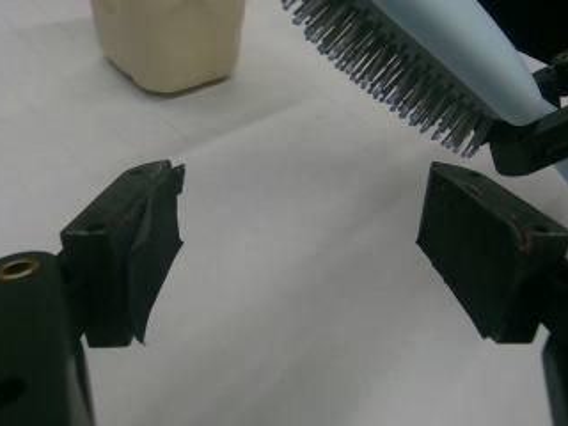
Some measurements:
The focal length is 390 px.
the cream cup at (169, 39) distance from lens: 226mm
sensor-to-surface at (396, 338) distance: 181mm
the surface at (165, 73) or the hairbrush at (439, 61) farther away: The surface at (165, 73)
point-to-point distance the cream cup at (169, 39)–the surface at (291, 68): 122mm
